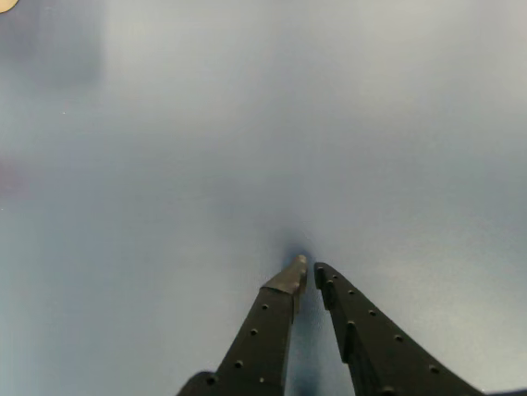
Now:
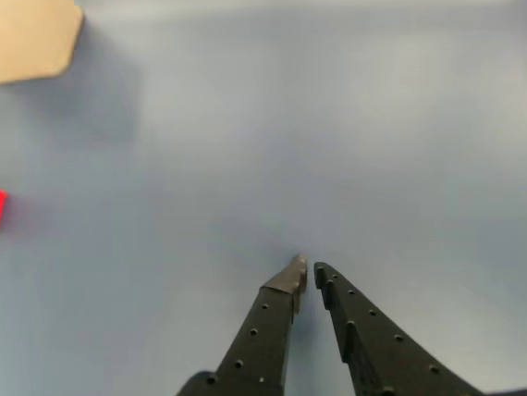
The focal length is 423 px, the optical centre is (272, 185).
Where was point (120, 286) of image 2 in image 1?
out of view
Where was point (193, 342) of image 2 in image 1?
out of view
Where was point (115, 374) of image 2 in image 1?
out of view
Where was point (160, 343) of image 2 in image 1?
out of view
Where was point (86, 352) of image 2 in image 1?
out of view
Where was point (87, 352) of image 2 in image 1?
out of view
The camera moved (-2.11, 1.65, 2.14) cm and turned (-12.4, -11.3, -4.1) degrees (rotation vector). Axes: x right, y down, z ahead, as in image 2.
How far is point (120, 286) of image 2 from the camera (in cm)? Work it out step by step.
Same point in image 1: out of view, so can't triangulate
Estimated depth ~ 15.8 cm
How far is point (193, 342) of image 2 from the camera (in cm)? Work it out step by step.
Same point in image 1: out of view, so can't triangulate
Estimated depth ~ 15.2 cm
